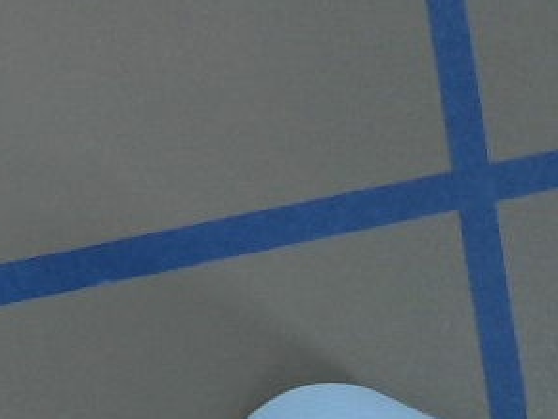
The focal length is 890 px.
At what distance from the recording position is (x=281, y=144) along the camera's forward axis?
0.224m

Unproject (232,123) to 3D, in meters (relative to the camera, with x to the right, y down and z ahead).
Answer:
(-0.012, -0.021, 0.221)

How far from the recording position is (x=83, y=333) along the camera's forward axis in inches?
8.53

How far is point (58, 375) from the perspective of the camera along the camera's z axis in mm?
216

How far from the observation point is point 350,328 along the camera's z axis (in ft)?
0.767

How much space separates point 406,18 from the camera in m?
0.229

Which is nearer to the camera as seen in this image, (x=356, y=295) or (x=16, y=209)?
(x=16, y=209)

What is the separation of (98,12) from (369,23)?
68mm

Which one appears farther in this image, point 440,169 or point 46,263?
point 440,169

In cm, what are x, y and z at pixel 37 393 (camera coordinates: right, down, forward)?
(-6.0, 4.6, 21.5)

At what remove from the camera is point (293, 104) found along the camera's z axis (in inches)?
8.82

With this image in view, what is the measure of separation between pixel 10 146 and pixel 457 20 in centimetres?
11.7

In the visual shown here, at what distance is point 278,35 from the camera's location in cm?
22.1

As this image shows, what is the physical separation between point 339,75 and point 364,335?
67 mm

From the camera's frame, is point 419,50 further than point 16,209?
Yes

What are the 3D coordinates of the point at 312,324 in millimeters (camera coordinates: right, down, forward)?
(8, 29, 231)

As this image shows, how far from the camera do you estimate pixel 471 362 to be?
24.3cm

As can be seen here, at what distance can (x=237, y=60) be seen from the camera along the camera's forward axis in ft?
0.720

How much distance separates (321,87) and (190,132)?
0.035 metres

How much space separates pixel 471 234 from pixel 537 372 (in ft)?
0.139

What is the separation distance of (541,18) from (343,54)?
2.12 inches
